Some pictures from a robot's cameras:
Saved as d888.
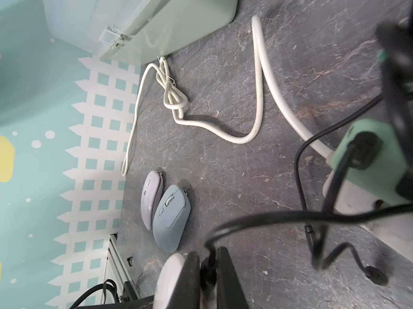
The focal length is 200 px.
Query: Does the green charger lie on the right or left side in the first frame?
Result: Right
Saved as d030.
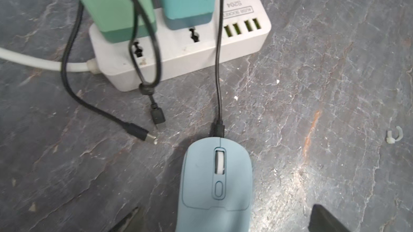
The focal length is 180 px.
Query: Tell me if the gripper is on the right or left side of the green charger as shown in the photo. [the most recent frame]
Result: Right
